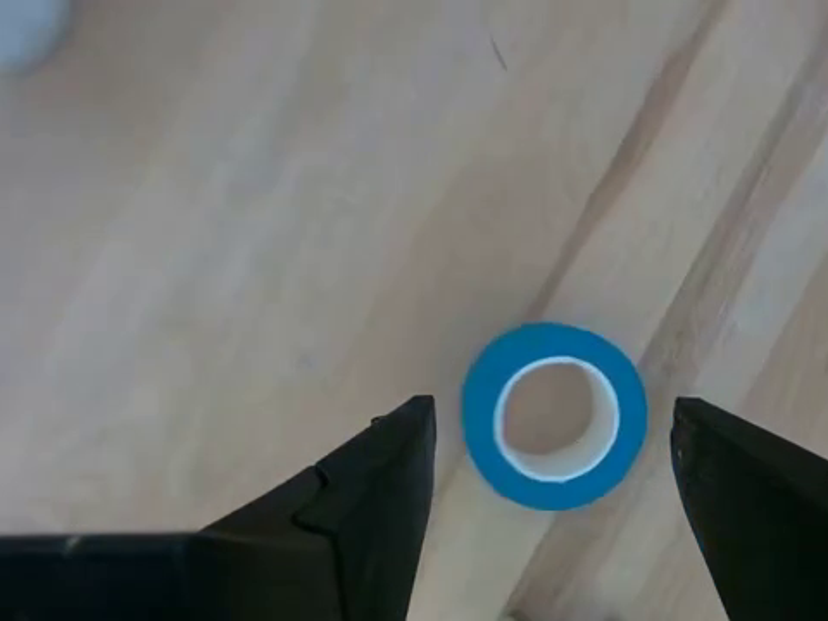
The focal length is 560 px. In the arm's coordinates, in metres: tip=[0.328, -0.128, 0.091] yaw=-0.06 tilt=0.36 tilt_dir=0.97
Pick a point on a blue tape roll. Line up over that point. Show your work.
Blue tape roll: at (556, 414)
Spot straight below the gripper: (485, 365)
Offset right in the image ≈ 0.029 m
Offset up in the image ≈ -0.022 m
Image right, in the arm's axes = (cos(yaw), sin(yaw)) = (cos(-0.06), sin(-0.06)) = (0.998, -0.060)
Image up, in the arm's axes = (-sin(yaw), cos(yaw)) = (0.060, 0.998)
Move = offset right · image right + offset up · image up = 0.029 · (0.998, -0.060) + (-0.022) · (0.060, 0.998) = (0.028, -0.024) m
Target = tip + move = (0.328, -0.128) + (0.028, -0.024) = (0.356, -0.152) m
Distance to move = √(0.028² + (-0.024)²) = 0.037 m
Already lined up (within 0.02 m)? 0.037 ≥ 0.02, so no
